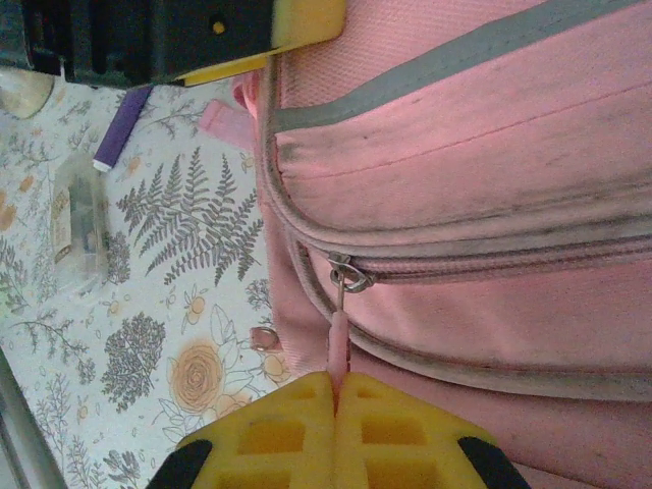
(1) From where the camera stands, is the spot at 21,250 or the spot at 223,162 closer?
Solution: spot at 223,162
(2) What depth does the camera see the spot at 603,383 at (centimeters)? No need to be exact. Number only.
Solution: 13
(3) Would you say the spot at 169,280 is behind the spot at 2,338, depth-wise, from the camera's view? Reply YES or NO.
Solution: NO.
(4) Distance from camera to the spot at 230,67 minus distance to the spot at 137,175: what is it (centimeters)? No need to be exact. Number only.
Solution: -20
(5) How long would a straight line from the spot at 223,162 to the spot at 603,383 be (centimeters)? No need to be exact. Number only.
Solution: 25
